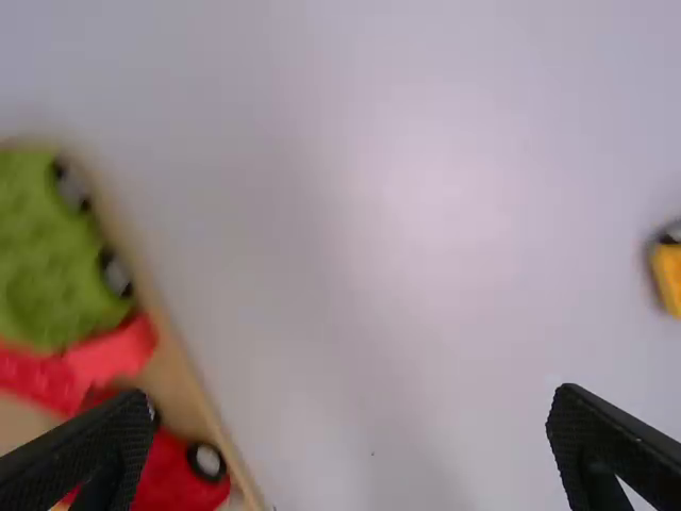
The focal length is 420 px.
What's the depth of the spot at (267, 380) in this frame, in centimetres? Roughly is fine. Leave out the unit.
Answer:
25
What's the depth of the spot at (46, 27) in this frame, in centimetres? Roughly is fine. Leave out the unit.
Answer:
20
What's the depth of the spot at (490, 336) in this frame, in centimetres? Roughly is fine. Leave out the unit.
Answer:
27
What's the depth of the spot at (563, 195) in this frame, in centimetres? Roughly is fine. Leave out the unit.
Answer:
25
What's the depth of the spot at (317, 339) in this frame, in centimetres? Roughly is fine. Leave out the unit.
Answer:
25
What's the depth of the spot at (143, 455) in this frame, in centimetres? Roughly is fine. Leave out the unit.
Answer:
9
